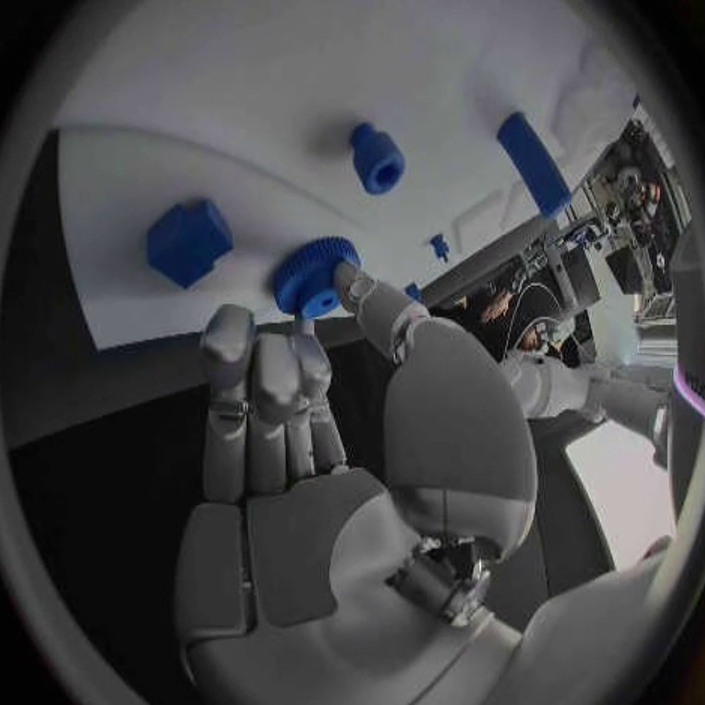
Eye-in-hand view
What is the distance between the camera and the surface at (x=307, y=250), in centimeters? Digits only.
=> 10.5
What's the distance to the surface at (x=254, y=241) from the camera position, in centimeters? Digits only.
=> 8.1
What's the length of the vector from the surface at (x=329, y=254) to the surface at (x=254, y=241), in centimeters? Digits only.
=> 4.4
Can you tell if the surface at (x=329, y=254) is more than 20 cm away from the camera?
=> no
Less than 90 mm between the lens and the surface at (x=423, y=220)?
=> no
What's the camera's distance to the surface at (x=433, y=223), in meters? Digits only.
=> 0.140
